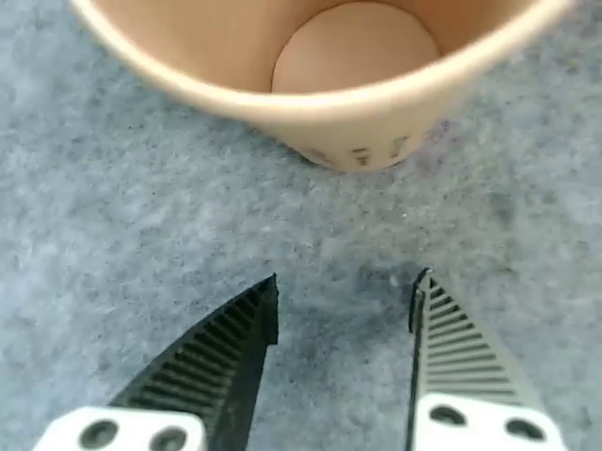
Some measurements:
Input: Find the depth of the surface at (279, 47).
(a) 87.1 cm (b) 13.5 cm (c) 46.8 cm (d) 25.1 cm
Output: (b) 13.5 cm
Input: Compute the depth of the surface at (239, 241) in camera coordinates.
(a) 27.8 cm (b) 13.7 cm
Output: (b) 13.7 cm
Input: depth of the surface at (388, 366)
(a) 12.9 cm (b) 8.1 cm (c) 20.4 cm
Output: (a) 12.9 cm
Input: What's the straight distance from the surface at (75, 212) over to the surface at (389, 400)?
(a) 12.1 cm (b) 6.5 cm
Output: (a) 12.1 cm
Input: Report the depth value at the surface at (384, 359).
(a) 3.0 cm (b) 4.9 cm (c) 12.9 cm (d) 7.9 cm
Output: (c) 12.9 cm
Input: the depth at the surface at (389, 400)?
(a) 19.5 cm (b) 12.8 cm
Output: (b) 12.8 cm
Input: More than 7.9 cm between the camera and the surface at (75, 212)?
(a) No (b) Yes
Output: (b) Yes
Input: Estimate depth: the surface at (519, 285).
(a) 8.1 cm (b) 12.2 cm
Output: (b) 12.2 cm
